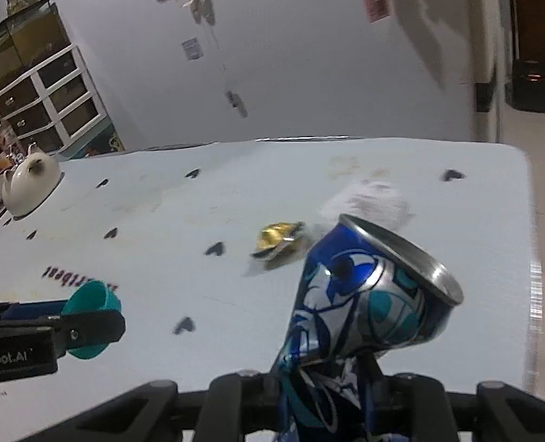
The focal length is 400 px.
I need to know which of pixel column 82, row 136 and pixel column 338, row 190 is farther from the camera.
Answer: pixel column 82, row 136
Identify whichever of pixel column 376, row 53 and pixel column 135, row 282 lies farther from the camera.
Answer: pixel column 376, row 53
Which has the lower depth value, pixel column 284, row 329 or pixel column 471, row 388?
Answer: pixel column 471, row 388
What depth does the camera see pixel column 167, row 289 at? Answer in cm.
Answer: about 46.8 cm
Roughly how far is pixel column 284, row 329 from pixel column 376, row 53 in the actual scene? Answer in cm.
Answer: about 62.9 cm
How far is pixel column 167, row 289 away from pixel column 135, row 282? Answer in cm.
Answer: about 6.1 cm
